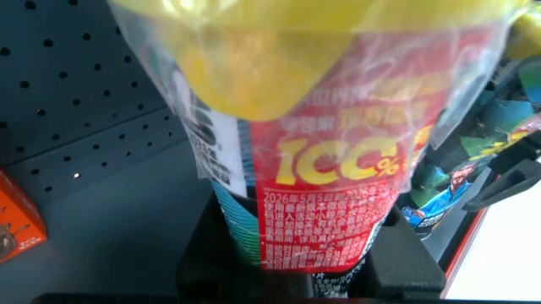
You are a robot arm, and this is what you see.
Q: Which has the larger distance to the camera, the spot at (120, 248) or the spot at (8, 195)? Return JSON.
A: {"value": "spot at (120, 248)"}
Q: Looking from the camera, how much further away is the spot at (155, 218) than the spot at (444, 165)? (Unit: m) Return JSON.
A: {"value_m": 0.06}
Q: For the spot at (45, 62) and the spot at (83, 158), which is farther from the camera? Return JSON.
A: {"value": "spot at (83, 158)"}
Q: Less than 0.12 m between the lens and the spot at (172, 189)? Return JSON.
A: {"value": false}
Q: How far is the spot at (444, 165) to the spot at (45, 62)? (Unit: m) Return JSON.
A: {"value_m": 0.30}
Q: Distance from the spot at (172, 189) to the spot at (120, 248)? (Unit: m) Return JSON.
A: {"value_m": 0.07}
